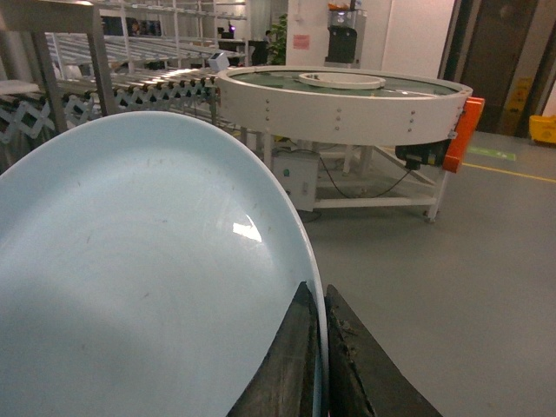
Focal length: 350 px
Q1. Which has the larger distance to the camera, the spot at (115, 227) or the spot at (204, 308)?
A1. spot at (115, 227)

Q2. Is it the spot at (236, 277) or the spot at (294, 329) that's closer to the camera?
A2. spot at (294, 329)

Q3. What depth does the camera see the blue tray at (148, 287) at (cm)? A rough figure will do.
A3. 13

